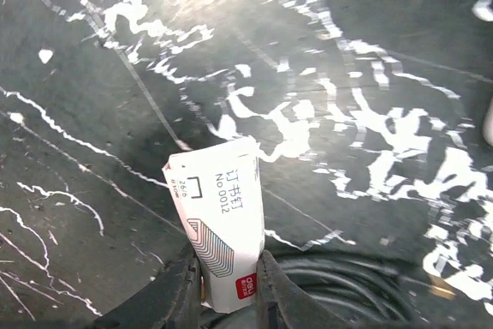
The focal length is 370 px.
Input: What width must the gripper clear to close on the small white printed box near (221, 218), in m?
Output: Approximately 0.026 m.
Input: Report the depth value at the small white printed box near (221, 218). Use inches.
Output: It's 4.8 in away.
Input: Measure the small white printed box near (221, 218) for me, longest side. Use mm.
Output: Probably 57 mm.
